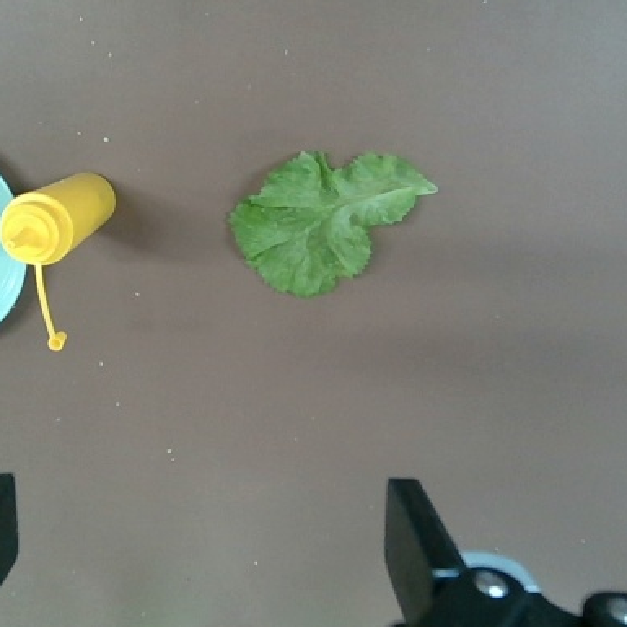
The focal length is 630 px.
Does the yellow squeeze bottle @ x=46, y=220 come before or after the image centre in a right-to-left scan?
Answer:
After
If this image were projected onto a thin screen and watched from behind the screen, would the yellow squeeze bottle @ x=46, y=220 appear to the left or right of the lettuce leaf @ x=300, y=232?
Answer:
Right
